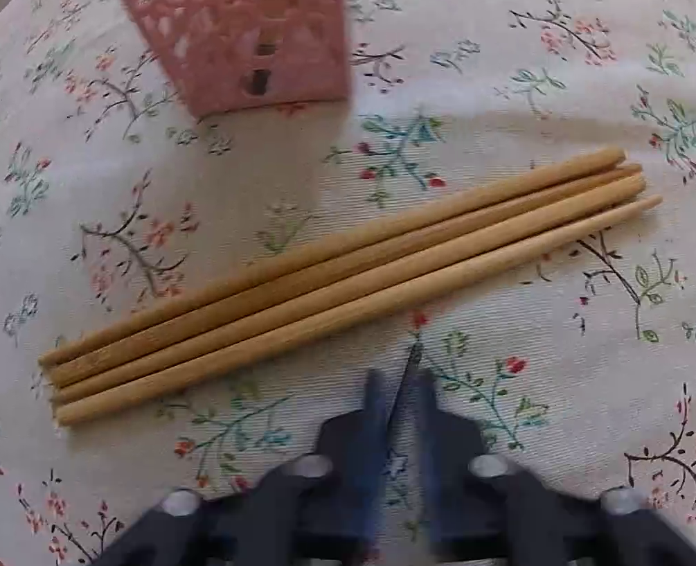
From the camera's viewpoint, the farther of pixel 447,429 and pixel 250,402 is pixel 250,402.
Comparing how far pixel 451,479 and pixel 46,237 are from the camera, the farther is pixel 46,237.
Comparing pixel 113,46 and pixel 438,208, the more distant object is pixel 113,46.
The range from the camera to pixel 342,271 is 13.5 cm.
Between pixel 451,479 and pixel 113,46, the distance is 25.1 cm.
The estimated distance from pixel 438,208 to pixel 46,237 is 16.4 cm.
